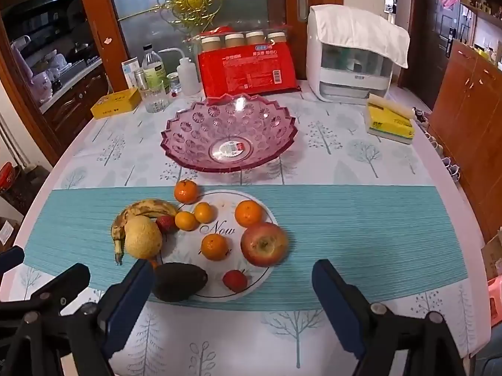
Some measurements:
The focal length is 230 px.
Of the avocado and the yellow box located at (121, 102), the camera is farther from the yellow box.
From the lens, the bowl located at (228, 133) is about 530mm away.
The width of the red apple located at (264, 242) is 66mm.
